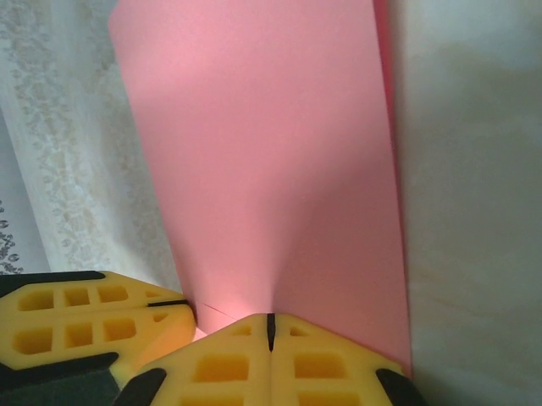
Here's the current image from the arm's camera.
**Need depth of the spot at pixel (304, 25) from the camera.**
Roughly 2.4 inches.

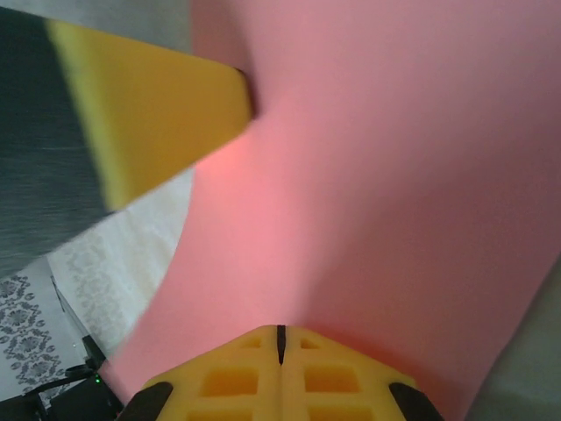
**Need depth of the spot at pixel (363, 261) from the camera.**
Roughly 3.1 inches.

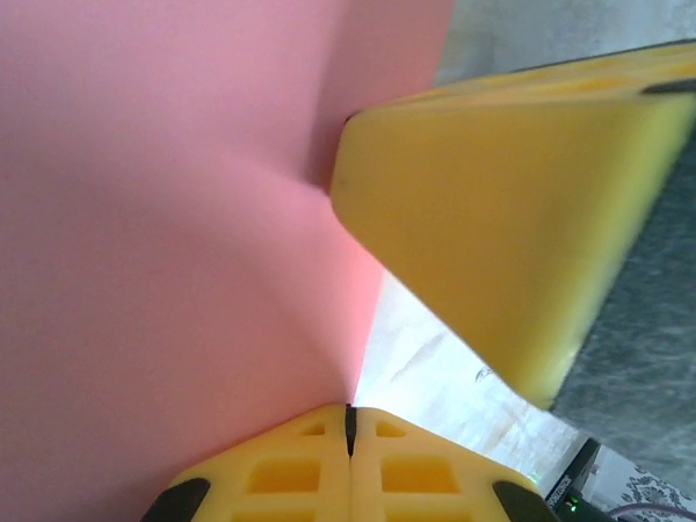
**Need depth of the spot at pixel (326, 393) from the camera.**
Roughly 3.5 inches.

